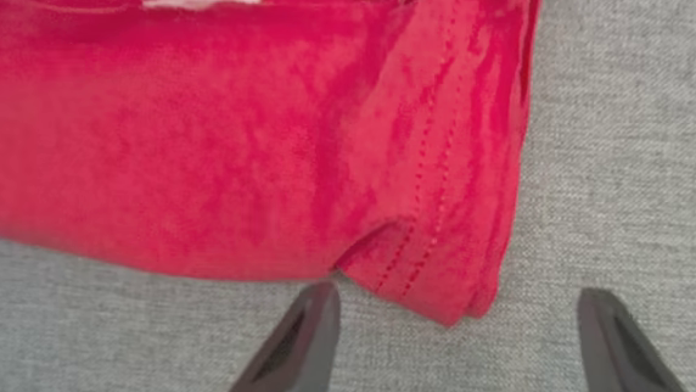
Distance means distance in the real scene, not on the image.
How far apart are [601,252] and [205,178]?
0.090 m

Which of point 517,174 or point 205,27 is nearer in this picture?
point 517,174

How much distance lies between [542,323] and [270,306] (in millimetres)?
64

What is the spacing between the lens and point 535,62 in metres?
0.139

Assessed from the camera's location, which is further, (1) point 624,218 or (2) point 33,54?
(2) point 33,54

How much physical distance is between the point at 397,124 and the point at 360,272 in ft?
0.101

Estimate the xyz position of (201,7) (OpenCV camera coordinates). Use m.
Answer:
(-0.031, -0.041, 0.140)

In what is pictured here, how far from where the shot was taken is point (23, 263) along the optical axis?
15.8cm

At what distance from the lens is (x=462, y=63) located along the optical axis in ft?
0.394

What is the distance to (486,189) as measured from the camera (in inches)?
4.60

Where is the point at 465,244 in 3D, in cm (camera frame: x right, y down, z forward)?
(2.4, 1.0, 11.7)

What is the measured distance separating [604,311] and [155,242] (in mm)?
97

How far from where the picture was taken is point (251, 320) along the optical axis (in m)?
0.145

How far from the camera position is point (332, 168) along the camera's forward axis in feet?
0.405

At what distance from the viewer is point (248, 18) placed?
140mm

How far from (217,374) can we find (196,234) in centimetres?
3.5

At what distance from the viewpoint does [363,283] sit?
124 mm

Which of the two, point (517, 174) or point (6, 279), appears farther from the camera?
point (6, 279)

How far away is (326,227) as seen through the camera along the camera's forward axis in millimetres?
122

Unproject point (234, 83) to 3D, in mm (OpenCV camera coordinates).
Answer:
(-24, -24, 138)

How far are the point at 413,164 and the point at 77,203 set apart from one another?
3.11 inches
